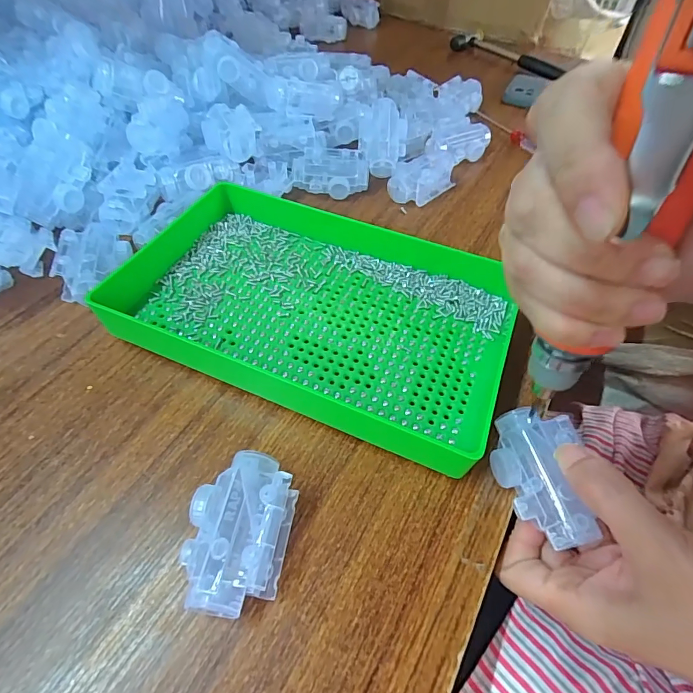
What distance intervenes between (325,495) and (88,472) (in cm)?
12.8

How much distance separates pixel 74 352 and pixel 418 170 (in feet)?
1.005

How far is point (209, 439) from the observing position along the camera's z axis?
0.239 meters

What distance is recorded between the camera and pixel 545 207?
133 mm

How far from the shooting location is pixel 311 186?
0.379 metres

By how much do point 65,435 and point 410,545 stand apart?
0.654ft

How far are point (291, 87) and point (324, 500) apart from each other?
34.9 centimetres

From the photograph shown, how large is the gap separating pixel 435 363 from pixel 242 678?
0.185m

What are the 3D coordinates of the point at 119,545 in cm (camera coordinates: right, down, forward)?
(-11.1, 9.7, 20.5)

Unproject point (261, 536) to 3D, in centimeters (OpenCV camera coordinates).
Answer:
(-3.7, 8.3, 18.3)

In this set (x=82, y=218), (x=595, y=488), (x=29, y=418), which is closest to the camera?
(x=595, y=488)

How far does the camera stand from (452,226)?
0.369 m

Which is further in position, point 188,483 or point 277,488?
point 188,483

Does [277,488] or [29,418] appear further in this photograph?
[29,418]

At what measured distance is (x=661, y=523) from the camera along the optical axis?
0.566 ft

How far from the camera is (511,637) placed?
0.239 meters

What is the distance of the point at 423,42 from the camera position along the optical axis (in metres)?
0.663

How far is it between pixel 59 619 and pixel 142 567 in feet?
0.119

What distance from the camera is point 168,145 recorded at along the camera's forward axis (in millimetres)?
337

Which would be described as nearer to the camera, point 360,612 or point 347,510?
point 360,612

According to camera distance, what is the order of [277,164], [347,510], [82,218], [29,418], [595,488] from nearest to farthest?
[595,488] → [347,510] → [29,418] → [82,218] → [277,164]

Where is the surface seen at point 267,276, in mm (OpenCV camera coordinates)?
(-57, -50, 301)

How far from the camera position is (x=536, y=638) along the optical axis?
23.9 centimetres
